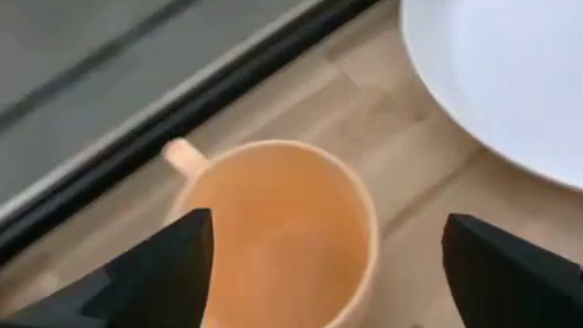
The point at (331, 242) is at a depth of 27.3 cm.
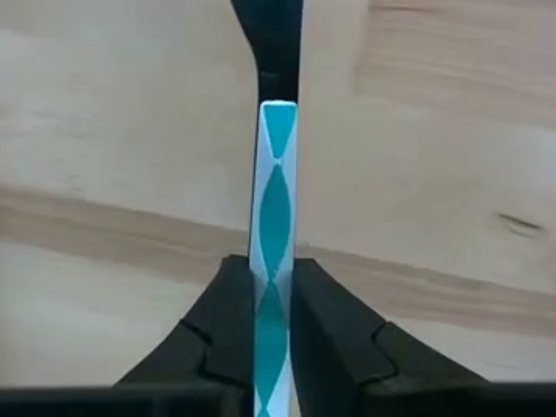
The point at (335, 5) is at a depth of 13.0 cm.
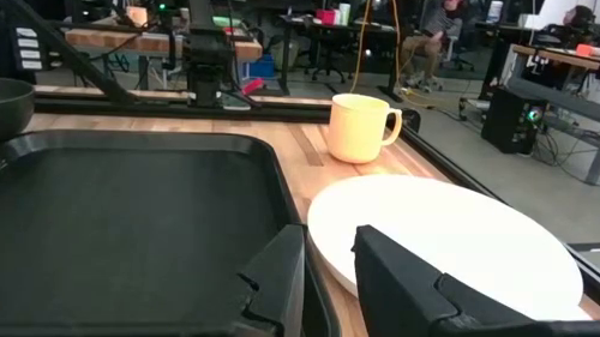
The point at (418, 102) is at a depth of 429.8 cm.
